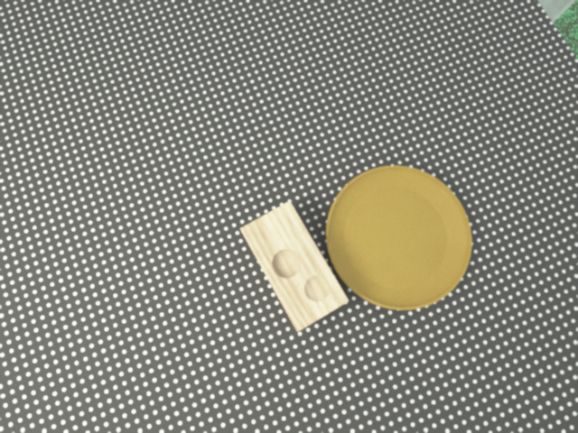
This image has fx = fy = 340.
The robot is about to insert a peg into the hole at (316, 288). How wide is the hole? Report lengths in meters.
around 0.031 metres

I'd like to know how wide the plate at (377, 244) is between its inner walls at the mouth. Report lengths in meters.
around 0.193 metres

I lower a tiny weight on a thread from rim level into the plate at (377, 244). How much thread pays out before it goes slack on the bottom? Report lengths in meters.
around 0.015 metres

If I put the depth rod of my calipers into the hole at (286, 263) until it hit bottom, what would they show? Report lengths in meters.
around 0.013 metres

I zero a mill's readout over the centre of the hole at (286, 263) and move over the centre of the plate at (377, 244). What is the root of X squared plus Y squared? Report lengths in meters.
around 0.160 metres

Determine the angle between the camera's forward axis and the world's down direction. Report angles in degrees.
around 11 degrees

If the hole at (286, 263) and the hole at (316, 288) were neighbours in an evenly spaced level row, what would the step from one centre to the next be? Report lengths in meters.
around 0.049 metres

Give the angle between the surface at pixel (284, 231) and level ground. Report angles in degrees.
around 0 degrees

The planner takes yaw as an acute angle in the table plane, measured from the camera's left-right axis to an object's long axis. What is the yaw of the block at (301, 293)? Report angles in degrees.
around 60 degrees

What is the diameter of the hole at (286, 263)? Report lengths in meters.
around 0.036 metres

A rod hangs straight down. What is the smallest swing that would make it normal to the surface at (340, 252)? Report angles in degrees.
around 22 degrees

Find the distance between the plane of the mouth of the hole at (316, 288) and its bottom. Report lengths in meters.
around 0.007 metres

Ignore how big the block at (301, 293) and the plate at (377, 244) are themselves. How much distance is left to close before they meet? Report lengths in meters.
around 0.010 metres

